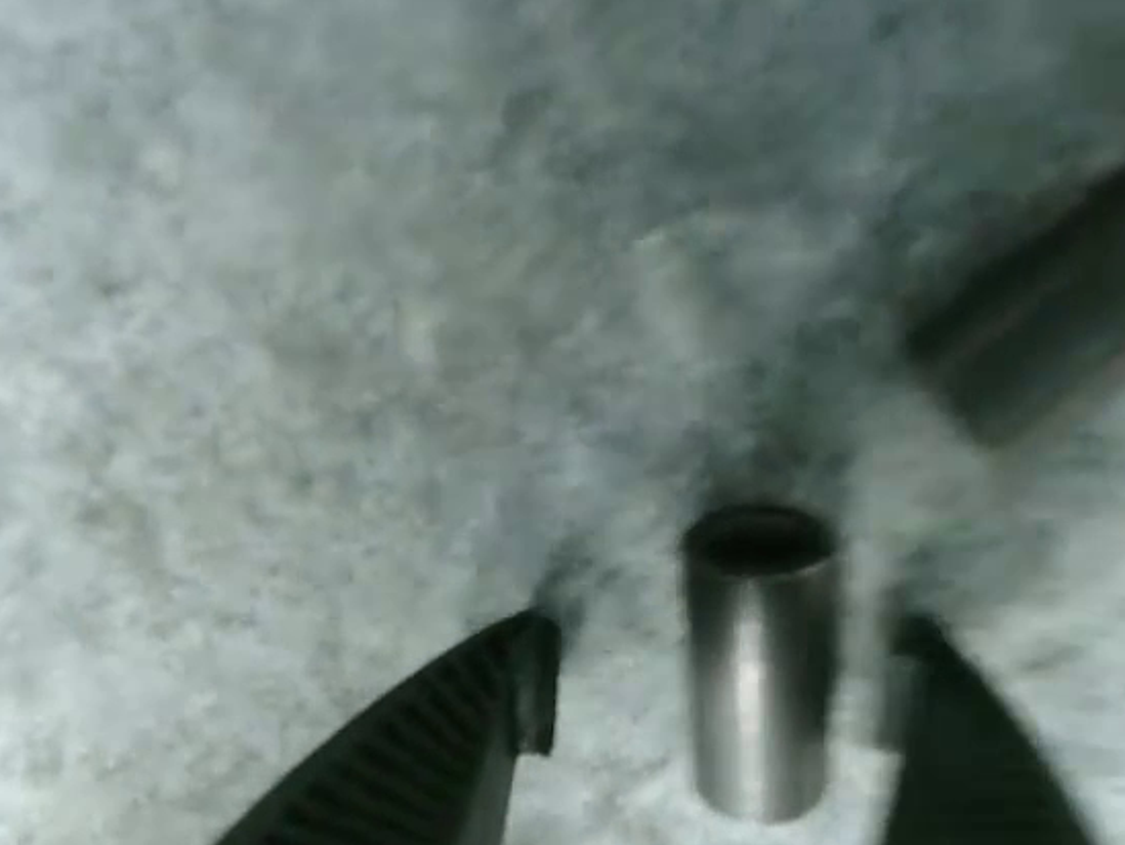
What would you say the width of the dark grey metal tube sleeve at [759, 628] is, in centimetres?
1.9 centimetres

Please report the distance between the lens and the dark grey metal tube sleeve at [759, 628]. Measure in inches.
4.2 inches

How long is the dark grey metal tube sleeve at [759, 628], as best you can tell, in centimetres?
4.2 centimetres

